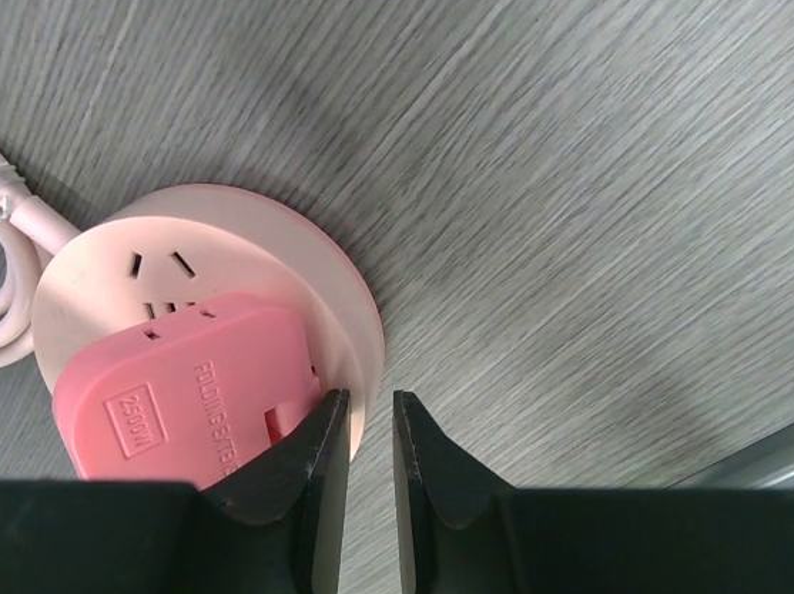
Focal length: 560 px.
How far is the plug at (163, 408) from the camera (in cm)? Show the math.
True span ≈ 5.5 cm
Edge pixels: (65, 444), (308, 356)
Span in pixels = √((308 - 65)² + (444 - 356)²) = 258 px
Distance = focal length × true span / span in pixels = 560 × 5.5 / 258 = 11.9 cm
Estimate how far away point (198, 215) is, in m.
0.136
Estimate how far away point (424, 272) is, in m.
0.165
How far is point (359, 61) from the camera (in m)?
0.135
